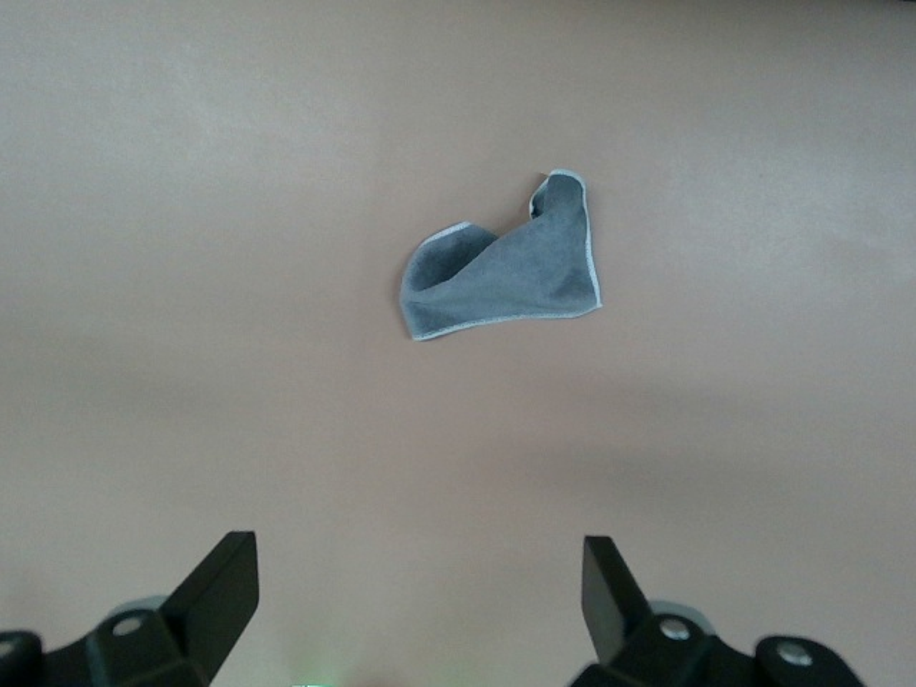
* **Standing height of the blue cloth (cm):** 5.6
